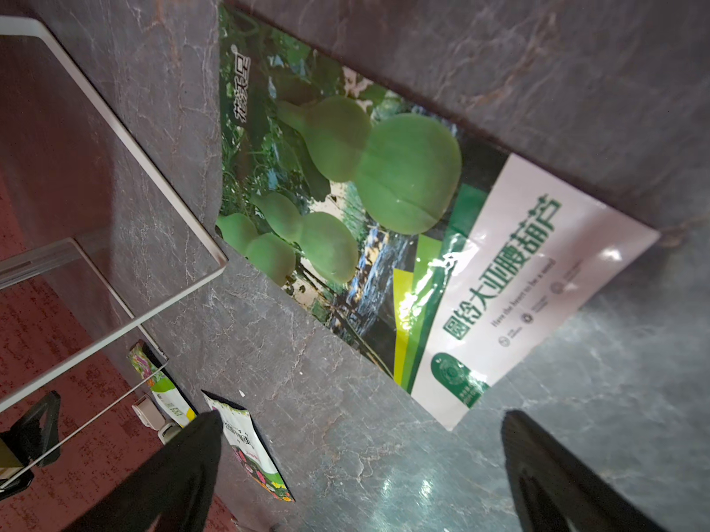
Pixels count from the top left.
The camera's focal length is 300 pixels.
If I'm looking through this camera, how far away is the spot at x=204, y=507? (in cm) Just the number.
9.0
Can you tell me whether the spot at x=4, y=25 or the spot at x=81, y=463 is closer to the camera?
spot at x=4, y=25
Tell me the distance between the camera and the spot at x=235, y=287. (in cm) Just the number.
22.6
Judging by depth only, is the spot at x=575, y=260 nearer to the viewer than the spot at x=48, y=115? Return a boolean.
true
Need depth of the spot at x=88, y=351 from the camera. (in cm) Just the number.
16.0
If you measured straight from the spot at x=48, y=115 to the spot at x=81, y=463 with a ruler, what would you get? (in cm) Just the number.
67.5
